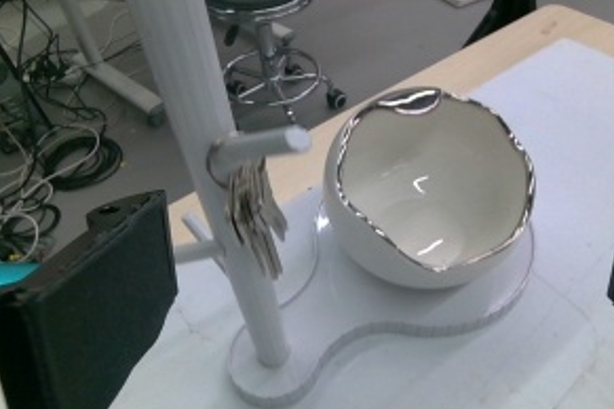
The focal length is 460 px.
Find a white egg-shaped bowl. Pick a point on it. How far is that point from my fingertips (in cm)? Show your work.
Where the fingertips would meet: pixel (385, 215), depth ≈ 11.4 cm
White egg-shaped bowl: pixel (429, 167), depth ≈ 34.6 cm
Ahead = object depth − fingertip depth = 34.6 − 11.4 = 23.2 cm
Right of the fingertips ≈ 5.3 cm
Down from the fingertips ≈ -2.1 cm
Distance = √(ahead² + right² + down²) = √(23.2² + 5.3² + (-2.1)²) = 23.9 cm
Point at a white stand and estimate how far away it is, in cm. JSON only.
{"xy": [121, 85], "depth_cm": 152.5}
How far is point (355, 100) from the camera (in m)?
1.578
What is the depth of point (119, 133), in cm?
146.9
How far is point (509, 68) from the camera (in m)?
0.559
